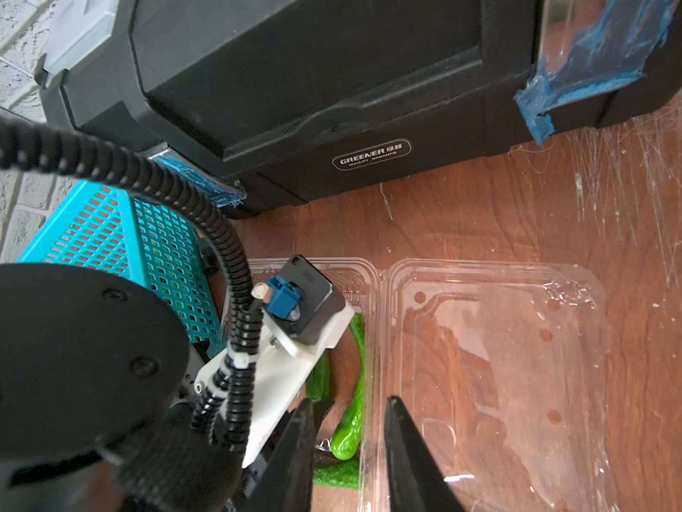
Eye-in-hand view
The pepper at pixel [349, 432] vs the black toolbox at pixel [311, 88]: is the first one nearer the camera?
no
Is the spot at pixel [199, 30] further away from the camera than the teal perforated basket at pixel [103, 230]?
no
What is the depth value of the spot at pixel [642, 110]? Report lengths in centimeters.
about 17.1 cm
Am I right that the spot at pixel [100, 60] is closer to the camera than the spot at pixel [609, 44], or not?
no
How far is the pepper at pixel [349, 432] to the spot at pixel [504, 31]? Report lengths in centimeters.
about 24.4 cm
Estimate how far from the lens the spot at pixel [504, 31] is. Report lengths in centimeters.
about 11.5 cm
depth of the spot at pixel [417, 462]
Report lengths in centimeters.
about 6.7 cm
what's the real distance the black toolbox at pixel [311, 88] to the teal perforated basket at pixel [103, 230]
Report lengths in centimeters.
about 33.1 cm
